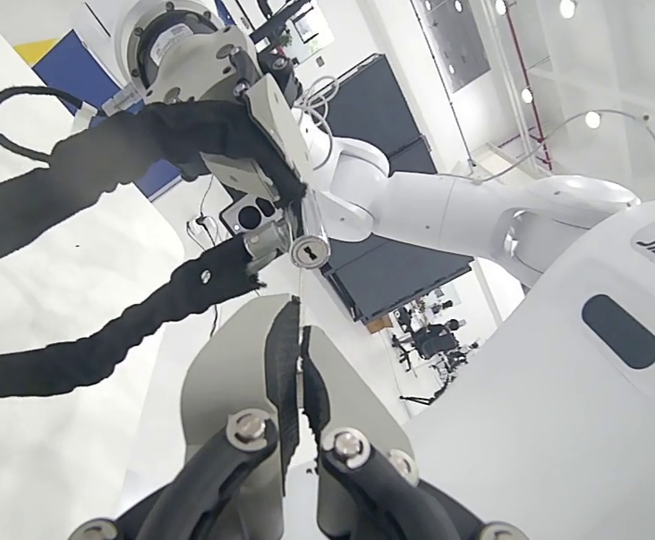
### Check which of the thin key at [301, 384] and point [523, 141] is farther from the camera.
1) point [523, 141]
2) the thin key at [301, 384]
1)

### Q: distance between point [511, 16] and the thin key at [301, 384]?
1) 7111 millimetres
2) 21927 millimetres
3) 38502 millimetres
4) 12487 millimetres
1)

### What distance separates point [117, 222] from the camera?
1) 994 millimetres
2) 596 millimetres
3) 357 millimetres
2)

### how far away is point [218, 290] from the camera in this shot
1) 353 millimetres
2) 98 millimetres
3) 150 millimetres
4) 230 millimetres
4)

### how far away is point [259, 181] from the camera in this shot
1) 111 millimetres
2) 27 millimetres
3) 55 millimetres
4) 223 millimetres
4)

### is point [511, 16] further away than 3000 millimetres from cam
1) No
2) Yes
2)

### Estimate the distance that separates point [360, 70] and point [218, 290].
1) 11046 millimetres
2) 18345 millimetres
3) 6651 millimetres
4) 4005 millimetres
4)

